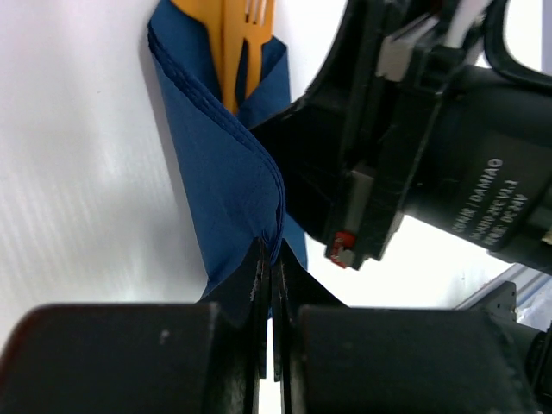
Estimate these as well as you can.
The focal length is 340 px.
Where along the depth axis is the surface at (212, 159), counting from the camera? A rough figure will do. Spell it out.
Answer:
nineteen centimetres
is the surface at (510, 212) more distant from the lens than the surface at (28, 370)
(yes/no)
Answer:
yes
Which is closer to the camera if you compare the surface at (47, 310) and the surface at (370, 78)?
Answer:
the surface at (47, 310)
I need the actual distance from the surface at (212, 159) to the surface at (65, 189), not the on-screen one. A rough figure will do. Spell it out.
Answer:
seven centimetres
Identify the one closer to the camera: the surface at (216, 326) or the surface at (65, 189).
Answer:
the surface at (216, 326)
How far from the surface at (47, 310) is the surface at (510, 212)? A rough figure will do. Spell it out.
Answer:
twelve centimetres
